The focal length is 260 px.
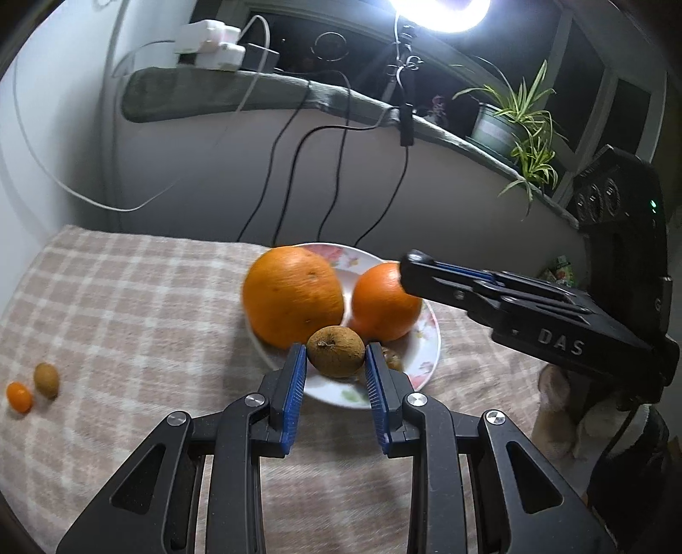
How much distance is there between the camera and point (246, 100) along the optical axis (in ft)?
0.924

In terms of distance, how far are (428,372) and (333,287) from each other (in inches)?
4.14

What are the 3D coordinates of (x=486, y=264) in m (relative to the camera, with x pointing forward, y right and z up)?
(0.611, 0.396, 0.049)

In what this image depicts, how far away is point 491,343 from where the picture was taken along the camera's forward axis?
29.5 cm

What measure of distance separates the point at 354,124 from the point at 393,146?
7.8 centimetres

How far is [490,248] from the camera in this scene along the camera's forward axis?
1.882 feet

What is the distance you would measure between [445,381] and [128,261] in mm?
354

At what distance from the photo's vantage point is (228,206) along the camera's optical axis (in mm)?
395

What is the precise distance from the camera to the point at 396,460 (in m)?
0.163

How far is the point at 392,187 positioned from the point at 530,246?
500 mm

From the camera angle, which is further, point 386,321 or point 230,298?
point 230,298

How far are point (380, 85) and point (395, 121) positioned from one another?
0.106m

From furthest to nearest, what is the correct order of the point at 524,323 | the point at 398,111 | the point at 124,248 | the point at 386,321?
the point at 398,111 > the point at 124,248 > the point at 386,321 > the point at 524,323

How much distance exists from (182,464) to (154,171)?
0.435m

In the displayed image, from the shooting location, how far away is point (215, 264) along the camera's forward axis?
0.252 meters

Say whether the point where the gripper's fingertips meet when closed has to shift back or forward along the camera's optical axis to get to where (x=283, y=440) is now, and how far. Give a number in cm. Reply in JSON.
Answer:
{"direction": "back", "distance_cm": 6.4}

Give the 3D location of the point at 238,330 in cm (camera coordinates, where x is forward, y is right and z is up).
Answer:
(21.0, -8.3, -4.0)

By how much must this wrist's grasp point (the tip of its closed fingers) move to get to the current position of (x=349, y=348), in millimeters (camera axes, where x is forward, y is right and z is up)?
(-16, 6, 5)

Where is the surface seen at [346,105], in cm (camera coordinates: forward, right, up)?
(31.1, 1.4, 25.2)

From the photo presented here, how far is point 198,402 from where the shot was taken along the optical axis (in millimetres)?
154

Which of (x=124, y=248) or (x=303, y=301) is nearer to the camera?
(x=303, y=301)

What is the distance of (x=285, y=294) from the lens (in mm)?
156

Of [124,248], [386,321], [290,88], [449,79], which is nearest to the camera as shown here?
[386,321]

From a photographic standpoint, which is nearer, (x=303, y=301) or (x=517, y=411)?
(x=303, y=301)

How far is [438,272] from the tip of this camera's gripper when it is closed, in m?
0.069

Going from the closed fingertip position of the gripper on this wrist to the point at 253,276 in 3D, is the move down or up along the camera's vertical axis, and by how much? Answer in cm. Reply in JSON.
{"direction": "up", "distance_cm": 3.9}

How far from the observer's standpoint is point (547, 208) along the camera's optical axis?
1.671 ft
